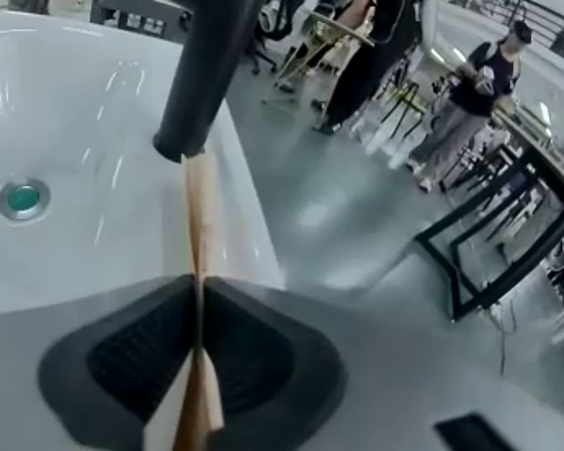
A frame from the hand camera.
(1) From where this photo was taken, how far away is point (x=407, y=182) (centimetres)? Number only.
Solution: 190.4
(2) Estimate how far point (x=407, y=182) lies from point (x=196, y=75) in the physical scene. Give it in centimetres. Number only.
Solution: 205.5
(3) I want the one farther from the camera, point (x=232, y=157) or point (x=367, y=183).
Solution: point (x=367, y=183)
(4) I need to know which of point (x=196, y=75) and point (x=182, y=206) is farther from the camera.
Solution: point (x=182, y=206)
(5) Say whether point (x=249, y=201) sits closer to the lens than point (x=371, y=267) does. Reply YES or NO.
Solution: YES
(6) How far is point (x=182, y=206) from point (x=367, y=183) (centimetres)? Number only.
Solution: 152.8
